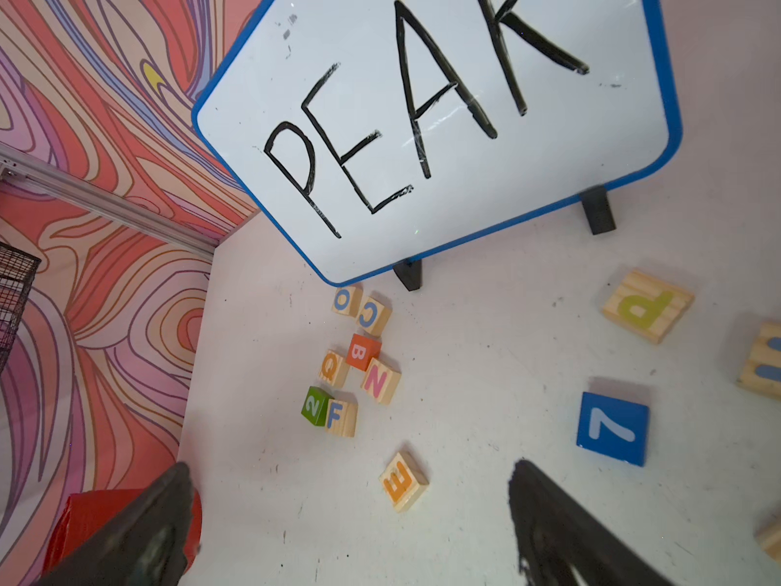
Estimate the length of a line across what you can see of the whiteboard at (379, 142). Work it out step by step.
Real size ≈ 34.6 cm
Edge pixels: (205, 142), (679, 142)
Size in the image = 679 - 205 = 474 px
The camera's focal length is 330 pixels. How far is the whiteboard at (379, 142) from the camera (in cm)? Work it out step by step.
Distance from the camera = focal length × real size / size in the image = 330 × 34.6 / 474 = 24.1 cm
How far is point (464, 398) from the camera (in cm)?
26.0
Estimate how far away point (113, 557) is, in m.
0.065
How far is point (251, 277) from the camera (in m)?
0.581
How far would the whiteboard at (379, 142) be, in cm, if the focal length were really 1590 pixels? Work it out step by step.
Distance from the camera = focal length × real size / size in the image = 1590 × 34.6 / 474 = 116.1 cm
